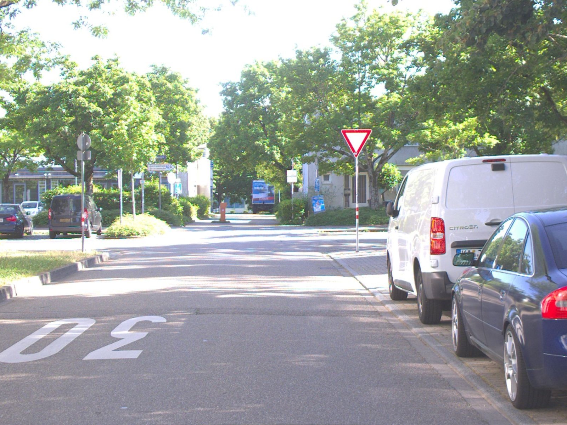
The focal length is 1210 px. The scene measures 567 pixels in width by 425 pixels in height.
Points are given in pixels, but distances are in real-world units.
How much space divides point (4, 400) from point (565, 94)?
3635 cm

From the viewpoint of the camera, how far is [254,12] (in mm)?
27206

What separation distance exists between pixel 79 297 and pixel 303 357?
7676 millimetres

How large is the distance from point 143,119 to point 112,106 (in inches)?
274

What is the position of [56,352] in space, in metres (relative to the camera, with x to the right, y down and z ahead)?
(-2.25, 1.38, 12.00)

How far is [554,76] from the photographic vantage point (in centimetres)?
3403

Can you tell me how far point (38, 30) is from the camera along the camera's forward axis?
1060 inches

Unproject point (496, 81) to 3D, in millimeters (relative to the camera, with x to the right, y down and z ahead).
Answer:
(6345, -3873, 36233)

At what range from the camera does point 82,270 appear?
2468cm

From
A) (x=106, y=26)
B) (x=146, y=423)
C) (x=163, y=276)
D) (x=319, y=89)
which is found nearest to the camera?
(x=146, y=423)

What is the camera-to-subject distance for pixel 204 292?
18.7 metres

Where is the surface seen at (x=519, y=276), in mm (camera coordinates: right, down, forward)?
(1777, 482, 9175)

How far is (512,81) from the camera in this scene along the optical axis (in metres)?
35.5

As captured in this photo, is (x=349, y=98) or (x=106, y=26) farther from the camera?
(x=349, y=98)

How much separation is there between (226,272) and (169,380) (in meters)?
13.2

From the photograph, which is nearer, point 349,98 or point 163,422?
point 163,422

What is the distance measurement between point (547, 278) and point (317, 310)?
25.9ft

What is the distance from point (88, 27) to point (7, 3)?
4366mm

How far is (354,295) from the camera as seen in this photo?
1875cm

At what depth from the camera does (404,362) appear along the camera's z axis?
11.3m

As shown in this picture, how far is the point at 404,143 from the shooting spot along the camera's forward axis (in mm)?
58855

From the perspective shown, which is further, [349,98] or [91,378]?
[349,98]

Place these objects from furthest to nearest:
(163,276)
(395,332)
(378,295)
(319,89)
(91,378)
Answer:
(319,89)
(163,276)
(378,295)
(395,332)
(91,378)
